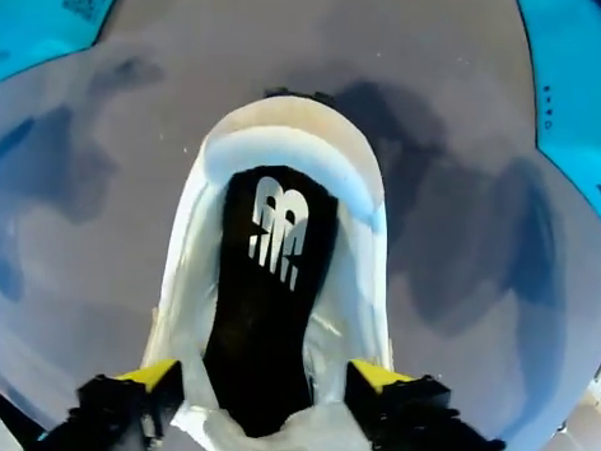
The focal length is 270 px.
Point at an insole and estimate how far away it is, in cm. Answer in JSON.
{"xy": [279, 224], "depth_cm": 13.8}
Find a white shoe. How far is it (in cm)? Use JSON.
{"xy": [274, 296], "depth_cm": 15.0}
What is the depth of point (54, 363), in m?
0.258
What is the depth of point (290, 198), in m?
0.132
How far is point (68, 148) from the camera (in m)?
0.171
